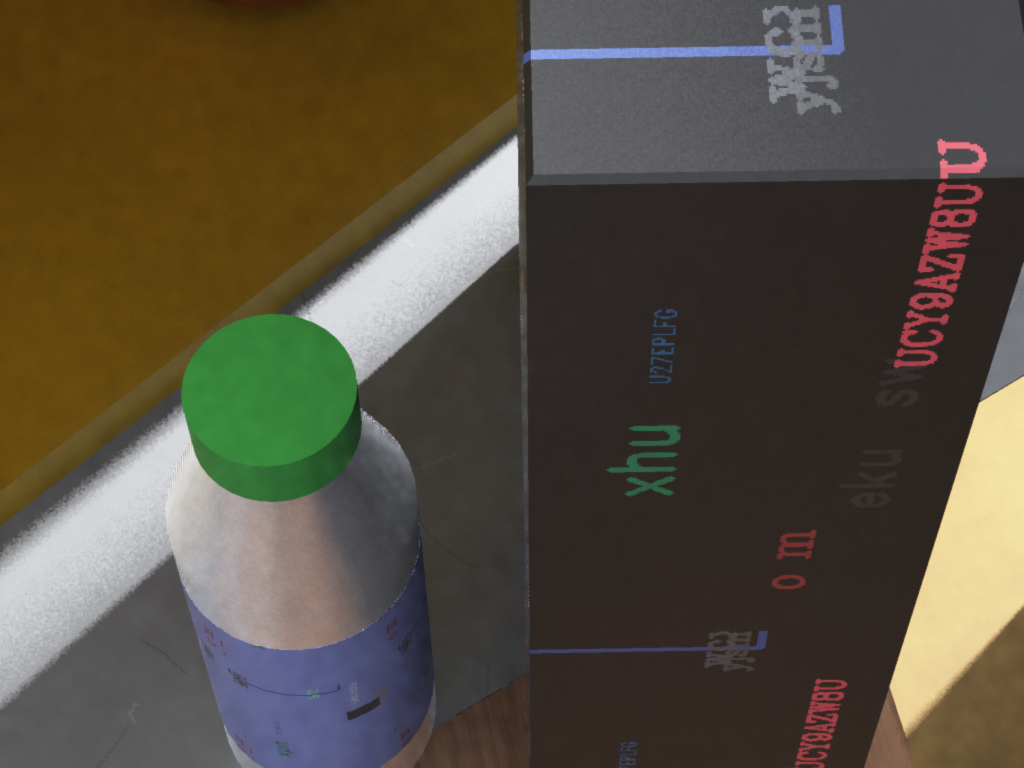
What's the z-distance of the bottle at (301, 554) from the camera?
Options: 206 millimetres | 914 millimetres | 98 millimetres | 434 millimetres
434 millimetres
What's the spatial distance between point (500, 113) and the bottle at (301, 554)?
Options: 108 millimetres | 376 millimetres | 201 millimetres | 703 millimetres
201 millimetres
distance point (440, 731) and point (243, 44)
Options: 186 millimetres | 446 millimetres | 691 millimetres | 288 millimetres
186 millimetres
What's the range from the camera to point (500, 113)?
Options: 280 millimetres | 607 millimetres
607 millimetres
